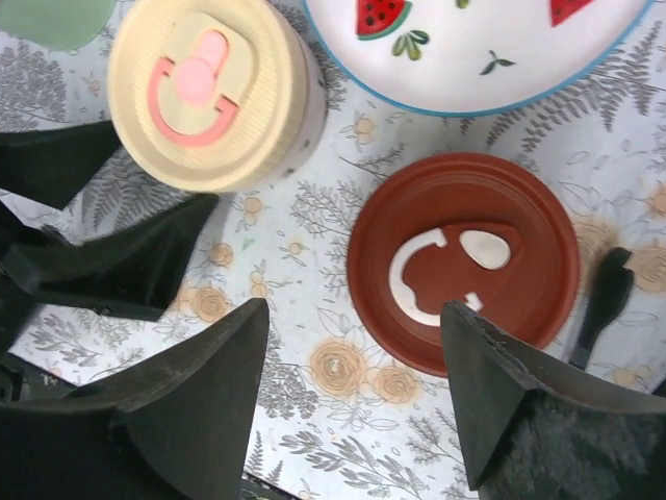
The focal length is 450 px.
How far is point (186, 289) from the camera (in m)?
0.336
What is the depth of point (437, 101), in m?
0.260
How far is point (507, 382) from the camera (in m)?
0.084
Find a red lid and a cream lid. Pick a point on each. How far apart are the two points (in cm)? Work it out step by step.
Red lid: pixel (463, 193), depth ≈ 21.8 cm
Cream lid: pixel (206, 77), depth ≈ 24.1 cm
Difference in the image plane ≈ 14.8 cm
Depth difference = 24.1 − 21.8 = 2.3 cm
Total distance = √(difference in the image plane² + depth difference²) = √(14.8² + 2.3²) = 15.0 cm
